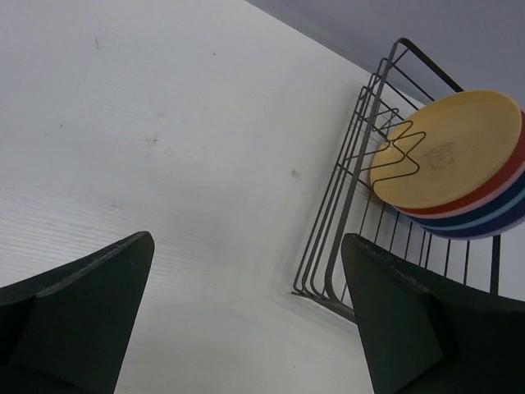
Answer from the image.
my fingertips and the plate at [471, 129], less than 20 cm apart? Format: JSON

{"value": false}

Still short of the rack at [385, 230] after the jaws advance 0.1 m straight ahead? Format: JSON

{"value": true}

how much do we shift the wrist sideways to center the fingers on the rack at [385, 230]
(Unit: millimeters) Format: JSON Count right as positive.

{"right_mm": 201}

